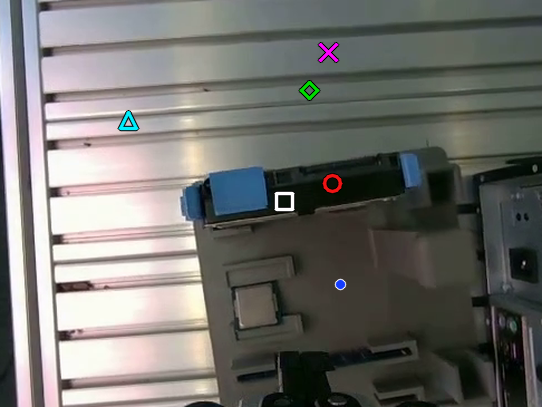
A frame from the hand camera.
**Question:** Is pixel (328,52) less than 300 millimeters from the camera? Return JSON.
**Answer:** {"estimate": false}

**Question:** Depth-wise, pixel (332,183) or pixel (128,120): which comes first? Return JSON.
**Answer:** {"estimate": "pixel (332,183)"}

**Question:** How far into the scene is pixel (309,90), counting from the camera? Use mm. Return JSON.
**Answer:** {"estimate_mm": 377}

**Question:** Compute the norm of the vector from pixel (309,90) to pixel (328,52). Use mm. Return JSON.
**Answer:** {"estimate_mm": 37}

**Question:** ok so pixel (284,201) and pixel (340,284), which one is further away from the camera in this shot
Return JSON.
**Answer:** {"estimate": "pixel (340,284)"}

